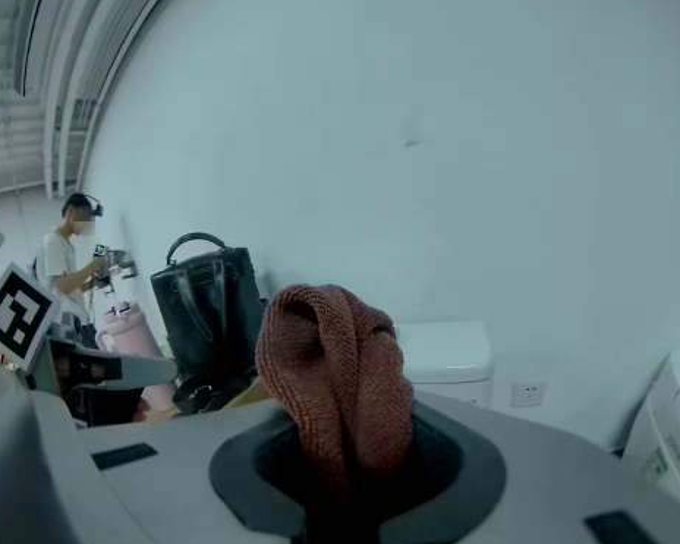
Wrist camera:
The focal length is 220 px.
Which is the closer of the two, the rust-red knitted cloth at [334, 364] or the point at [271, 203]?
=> rust-red knitted cloth at [334, 364]
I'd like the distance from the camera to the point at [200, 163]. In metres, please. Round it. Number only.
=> 0.68
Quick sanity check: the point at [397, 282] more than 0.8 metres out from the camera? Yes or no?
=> no
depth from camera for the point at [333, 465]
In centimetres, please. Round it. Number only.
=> 6
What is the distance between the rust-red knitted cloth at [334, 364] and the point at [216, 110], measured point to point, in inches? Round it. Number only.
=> 34
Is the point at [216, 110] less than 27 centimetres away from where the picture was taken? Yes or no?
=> no
